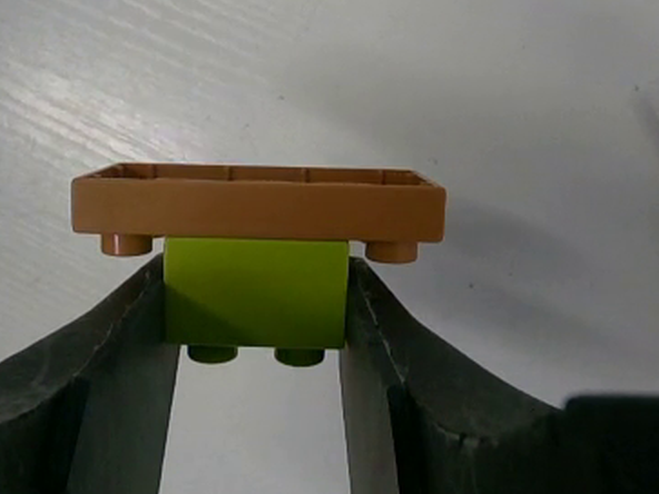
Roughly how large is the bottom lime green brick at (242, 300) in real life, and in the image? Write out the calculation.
Actual size ≈ 2.9 cm
Edges: (166, 299), (344, 303)
Size in the image = sqrt((344 - 166)^2 + (303 - 299)^2) = 178 px
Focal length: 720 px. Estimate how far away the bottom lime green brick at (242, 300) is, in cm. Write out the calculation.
Depth = focal length * actual size / size in the image = 720 * 2.9 / 178 = 11.7 cm
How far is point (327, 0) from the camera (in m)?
0.211
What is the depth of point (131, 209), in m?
0.117
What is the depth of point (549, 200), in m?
0.215
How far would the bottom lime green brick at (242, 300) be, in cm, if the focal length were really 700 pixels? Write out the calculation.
Depth = focal length * actual size / size in the image = 700 * 2.9 / 178 = 11.4 cm
